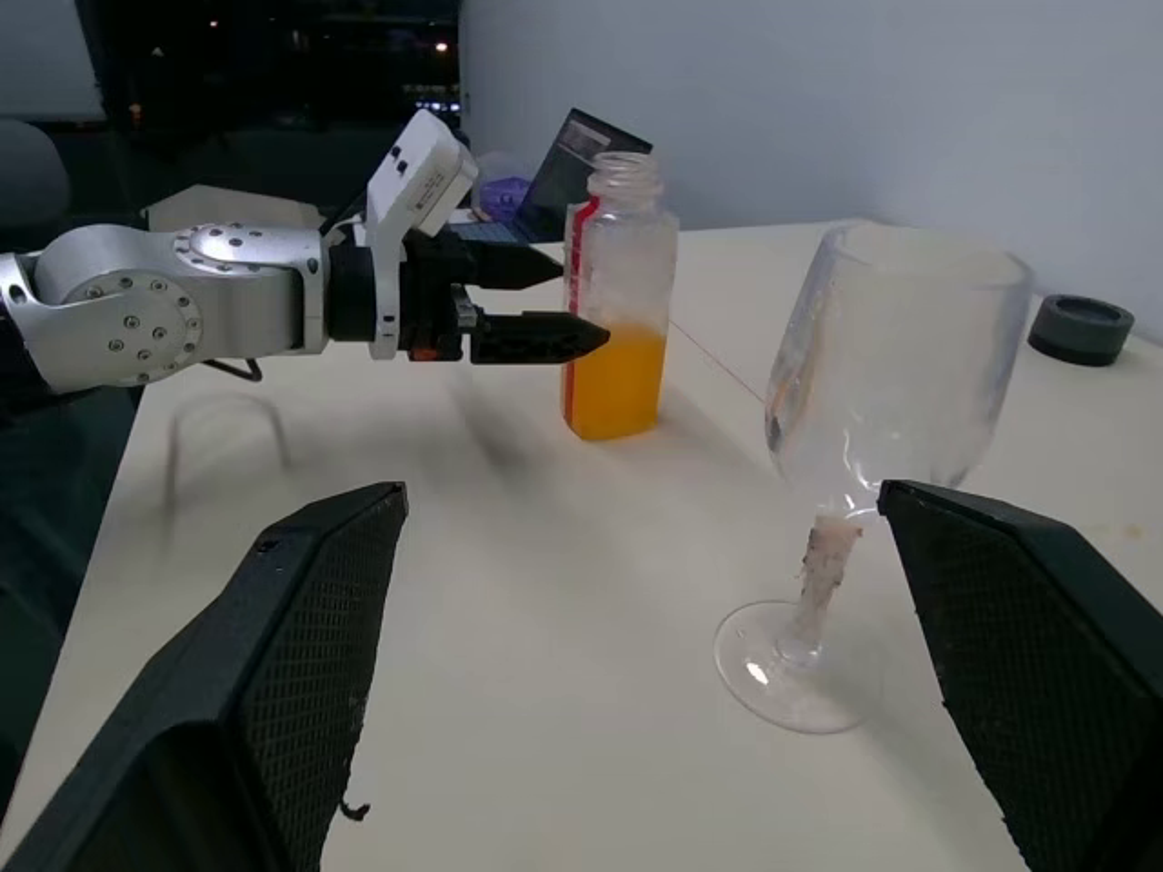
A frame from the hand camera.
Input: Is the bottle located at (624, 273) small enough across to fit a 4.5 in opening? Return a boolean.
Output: True
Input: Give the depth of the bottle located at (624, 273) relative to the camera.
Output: 38.8 cm from the camera.
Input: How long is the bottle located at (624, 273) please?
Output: 15.9 cm, roughly.
